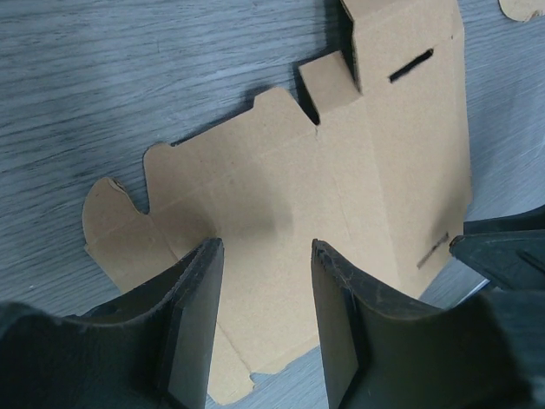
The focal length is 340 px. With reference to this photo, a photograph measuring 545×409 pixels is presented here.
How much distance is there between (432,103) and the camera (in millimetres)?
192

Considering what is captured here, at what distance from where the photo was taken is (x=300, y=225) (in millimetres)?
172

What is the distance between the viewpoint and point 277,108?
0.471 ft

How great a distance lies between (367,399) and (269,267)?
0.10m

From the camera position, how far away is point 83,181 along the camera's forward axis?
0.12 metres

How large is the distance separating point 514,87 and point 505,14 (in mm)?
71

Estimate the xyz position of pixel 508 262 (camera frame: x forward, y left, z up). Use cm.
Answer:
(20.3, -14.3, -3.5)

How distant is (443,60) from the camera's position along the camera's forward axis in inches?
7.36

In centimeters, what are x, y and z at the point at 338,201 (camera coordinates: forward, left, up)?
(17.7, -3.4, 0.1)

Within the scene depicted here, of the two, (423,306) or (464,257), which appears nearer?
(423,306)

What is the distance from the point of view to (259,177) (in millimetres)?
149

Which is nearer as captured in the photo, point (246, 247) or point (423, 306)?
point (423, 306)

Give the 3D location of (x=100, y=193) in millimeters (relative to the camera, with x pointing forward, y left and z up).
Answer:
(119, 61, 4)

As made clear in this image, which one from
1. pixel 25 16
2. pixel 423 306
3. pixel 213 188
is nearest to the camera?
pixel 423 306

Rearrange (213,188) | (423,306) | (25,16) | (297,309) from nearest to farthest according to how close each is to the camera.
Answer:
(423,306), (25,16), (213,188), (297,309)

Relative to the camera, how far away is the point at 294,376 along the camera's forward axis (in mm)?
234

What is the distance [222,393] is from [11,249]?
136mm

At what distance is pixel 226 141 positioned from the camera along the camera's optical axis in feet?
0.45

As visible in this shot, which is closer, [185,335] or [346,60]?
[185,335]

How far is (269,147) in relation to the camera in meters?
0.15

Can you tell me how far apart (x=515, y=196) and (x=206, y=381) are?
39.5 cm

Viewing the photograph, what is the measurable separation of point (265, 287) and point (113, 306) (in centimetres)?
10.7

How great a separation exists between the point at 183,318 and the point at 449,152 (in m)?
0.20
